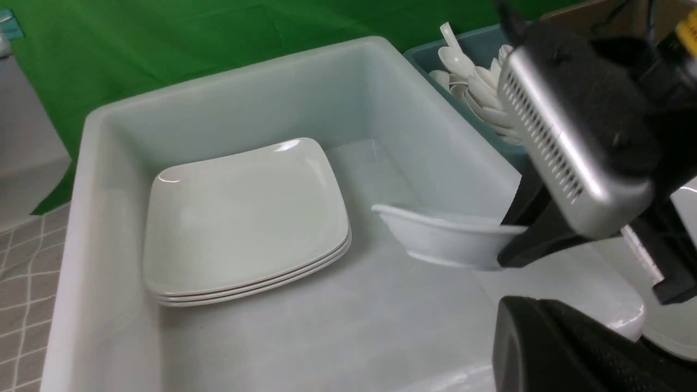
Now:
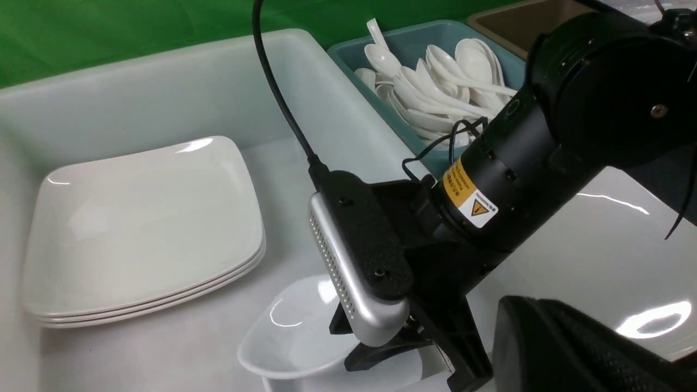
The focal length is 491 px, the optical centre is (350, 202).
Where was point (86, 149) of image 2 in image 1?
[189, 152]
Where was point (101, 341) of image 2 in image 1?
[209, 318]
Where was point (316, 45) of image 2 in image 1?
[394, 50]
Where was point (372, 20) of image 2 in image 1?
[445, 24]
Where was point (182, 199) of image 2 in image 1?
[274, 195]
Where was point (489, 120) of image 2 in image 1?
hidden
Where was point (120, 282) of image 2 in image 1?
[225, 268]
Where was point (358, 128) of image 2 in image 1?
[438, 125]
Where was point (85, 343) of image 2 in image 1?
[196, 321]
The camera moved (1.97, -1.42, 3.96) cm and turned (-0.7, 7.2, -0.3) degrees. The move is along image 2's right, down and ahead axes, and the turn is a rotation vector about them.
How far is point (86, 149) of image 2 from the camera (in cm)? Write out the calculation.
Match in image 1: (189, 152)
Lens distortion: small
Corrected for the turn = (189, 152) rotated by (0.7, -7.2, 0.3) degrees = (117, 142)
Shift in x = 117 − 86 = 31 px
Pixels from centre = 117 − 350 = -233 px
Depth = (focal length × move right − pixels from centre × move ahead) ÷ shift = (491 × 1.97 − (-233) × 3.96) ÷ 31 = (967.27 − (-922.68)) ÷ 31 = 1889.95 ÷ 31 = 61.0 cm
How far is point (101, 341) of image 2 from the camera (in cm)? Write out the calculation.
Match in image 1: (209, 318)
Lens distortion: small
Corrected for the turn = (209, 318) rotated by (0.7, -7.2, 0.3) degrees = (139, 316)
Shift in x = 139 − 101 = 38 px
Pixels from centre = 139 − 350 = -211 px
Depth = (focal length × move right − pixels from centre × move ahead) ÷ shift = (491 × 1.97 − (-211) × 3.96) ÷ 38 = (967.27 − (-835.56)) ÷ 38 = 1802.83 ÷ 38 = 47.4 cm
